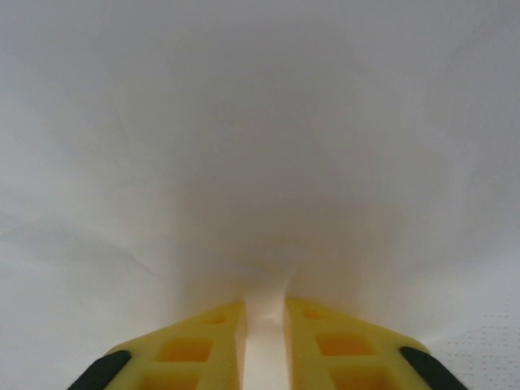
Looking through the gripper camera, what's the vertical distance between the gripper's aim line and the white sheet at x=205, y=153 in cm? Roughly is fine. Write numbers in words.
five centimetres up
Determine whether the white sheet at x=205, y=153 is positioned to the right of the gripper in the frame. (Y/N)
N
